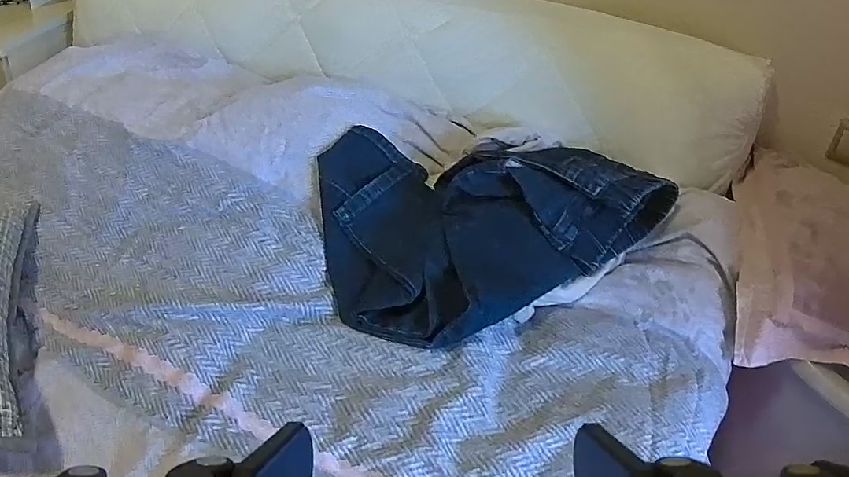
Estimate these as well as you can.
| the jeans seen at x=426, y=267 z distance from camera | 66 cm |
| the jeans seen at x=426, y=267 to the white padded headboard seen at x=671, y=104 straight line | 45 cm |
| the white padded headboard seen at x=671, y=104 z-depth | 79 cm |
